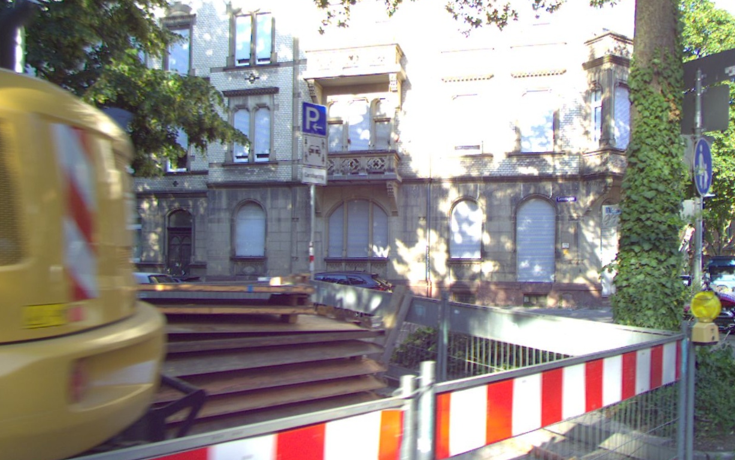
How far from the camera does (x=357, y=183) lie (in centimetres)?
2238

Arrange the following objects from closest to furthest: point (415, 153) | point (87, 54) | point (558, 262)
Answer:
point (87, 54) → point (558, 262) → point (415, 153)

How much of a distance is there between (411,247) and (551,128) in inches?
251

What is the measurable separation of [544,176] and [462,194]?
2.89m

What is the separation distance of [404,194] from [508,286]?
16.2 feet

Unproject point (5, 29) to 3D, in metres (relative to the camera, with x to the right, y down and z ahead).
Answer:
(-1.10, -0.58, 1.83)

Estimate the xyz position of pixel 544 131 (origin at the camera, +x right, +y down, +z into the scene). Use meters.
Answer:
(6.25, -3.35, 21.07)

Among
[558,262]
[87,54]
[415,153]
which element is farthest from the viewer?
[415,153]

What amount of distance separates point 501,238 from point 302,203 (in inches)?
298

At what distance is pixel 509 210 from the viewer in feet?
69.0

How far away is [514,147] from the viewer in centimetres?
2112

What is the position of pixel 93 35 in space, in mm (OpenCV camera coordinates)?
(-953, -651, 2100)

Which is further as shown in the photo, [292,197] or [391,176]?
[292,197]

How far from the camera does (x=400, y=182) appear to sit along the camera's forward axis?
21.9 meters

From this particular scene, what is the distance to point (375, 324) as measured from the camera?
5.66 metres

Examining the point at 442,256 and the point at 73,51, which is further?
the point at 442,256

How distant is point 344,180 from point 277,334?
17.3 meters

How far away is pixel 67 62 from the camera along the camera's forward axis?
2183 millimetres

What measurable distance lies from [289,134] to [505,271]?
966cm

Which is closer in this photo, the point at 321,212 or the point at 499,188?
the point at 499,188

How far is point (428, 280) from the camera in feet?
70.5

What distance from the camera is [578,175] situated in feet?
67.1

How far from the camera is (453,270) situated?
2152 centimetres
